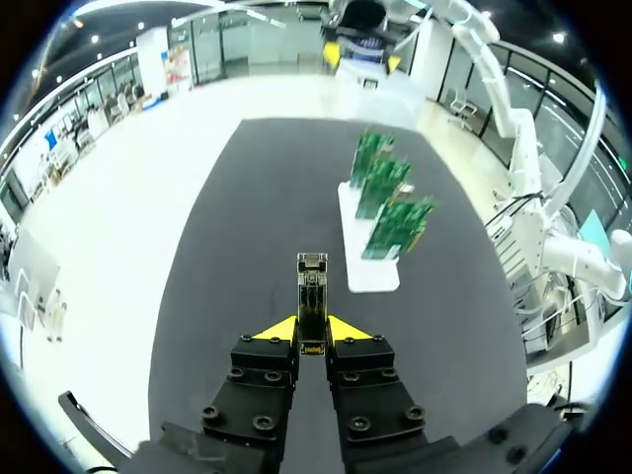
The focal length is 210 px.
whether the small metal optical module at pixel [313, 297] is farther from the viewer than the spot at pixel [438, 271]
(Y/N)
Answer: N
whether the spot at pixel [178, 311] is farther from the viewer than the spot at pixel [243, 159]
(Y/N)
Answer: N
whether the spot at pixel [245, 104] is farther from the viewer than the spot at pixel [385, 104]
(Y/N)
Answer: Y
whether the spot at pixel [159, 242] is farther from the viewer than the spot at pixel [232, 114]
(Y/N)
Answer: N
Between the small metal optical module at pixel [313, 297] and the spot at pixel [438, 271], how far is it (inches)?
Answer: 12.1
